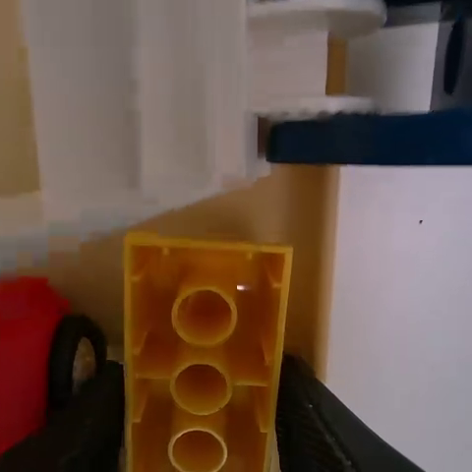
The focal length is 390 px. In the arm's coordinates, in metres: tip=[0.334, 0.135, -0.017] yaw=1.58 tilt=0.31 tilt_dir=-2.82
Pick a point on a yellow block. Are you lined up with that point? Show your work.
Yellow block: at (205, 339)
Where the gripper would land: (200, 379)
Error right in the picture ≈ 0.003 m
Error up in the picture ≈ 0.017 m
Picture right, in the arm's axes = (cos(yaw), sin(yaw)) = (cos(1.58), sin(1.58)) = (-0.009, 1.000)
Picture up, in the arm's axes = (-sin(yaw), cos(yaw)) = (-1.000, -0.009)
Move = error right × picture right + error up × picture up = 0.003 × (-0.009, 1.000) + 0.017 × (-1.000, -0.009) = (-0.017, 0.003) m
Target = tip + move = (0.334, 0.135) + (-0.017, 0.003) = (0.317, 0.138) m
Length of the move = √((-0.017)² + 0.003²) = 0.017 m
Lined up (within 0.02 m)? 0.017 < 0.02, so yes
